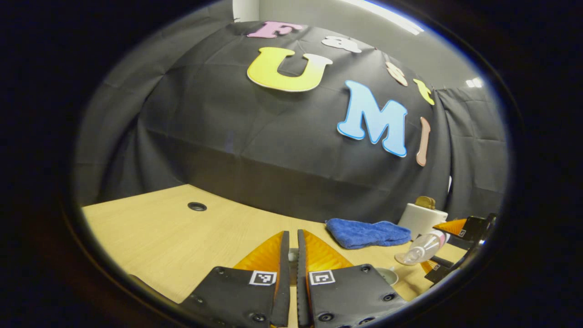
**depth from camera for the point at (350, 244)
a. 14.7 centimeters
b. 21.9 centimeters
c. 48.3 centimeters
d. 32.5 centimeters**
d. 32.5 centimeters

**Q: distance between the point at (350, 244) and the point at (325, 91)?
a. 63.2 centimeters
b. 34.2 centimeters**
a. 63.2 centimeters

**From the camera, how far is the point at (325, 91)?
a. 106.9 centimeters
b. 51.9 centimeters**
b. 51.9 centimeters

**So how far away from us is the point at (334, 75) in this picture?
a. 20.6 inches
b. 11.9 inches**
a. 20.6 inches

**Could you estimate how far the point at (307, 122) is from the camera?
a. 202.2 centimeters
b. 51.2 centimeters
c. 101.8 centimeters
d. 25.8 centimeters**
b. 51.2 centimeters

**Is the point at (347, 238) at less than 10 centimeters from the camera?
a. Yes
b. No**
b. No

